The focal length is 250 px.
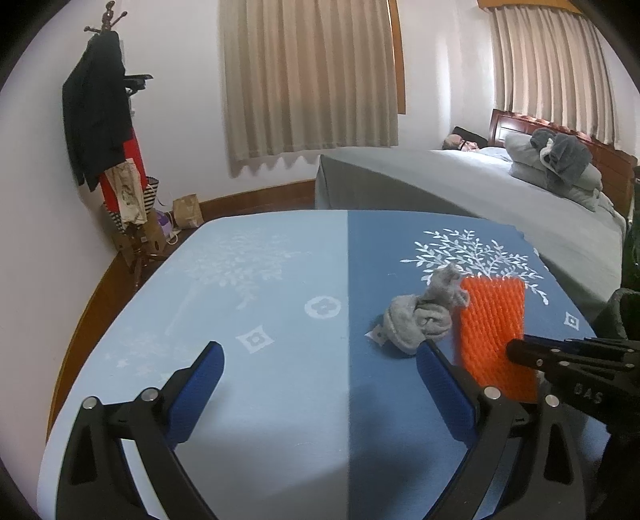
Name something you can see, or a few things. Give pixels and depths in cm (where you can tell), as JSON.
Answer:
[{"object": "grey bed", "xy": [460, 184], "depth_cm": 77.5}, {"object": "sock", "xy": [424, 312], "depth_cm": 16.8}, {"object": "coat rack", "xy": [104, 120]}]

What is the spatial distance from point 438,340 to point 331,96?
2.086 meters

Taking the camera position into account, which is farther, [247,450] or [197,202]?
[197,202]

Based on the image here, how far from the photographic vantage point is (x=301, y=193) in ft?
6.765

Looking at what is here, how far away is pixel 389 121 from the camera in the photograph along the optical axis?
6.176ft

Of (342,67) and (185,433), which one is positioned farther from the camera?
(342,67)

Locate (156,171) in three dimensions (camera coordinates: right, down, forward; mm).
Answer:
(-1287, -797, 1495)

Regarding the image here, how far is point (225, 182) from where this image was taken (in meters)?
1.800

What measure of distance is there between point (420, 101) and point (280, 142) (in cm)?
158.9

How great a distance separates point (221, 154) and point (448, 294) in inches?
77.52

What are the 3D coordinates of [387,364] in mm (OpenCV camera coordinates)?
(51, 69, 171)

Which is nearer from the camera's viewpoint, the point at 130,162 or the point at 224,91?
the point at 130,162

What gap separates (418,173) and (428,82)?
2065 millimetres

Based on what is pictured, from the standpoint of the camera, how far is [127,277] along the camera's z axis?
1.180 metres

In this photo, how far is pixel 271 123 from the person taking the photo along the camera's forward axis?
159.4 cm

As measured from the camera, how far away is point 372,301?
0.755 ft

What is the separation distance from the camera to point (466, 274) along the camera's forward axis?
25.2 centimetres

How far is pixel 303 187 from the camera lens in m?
2.039
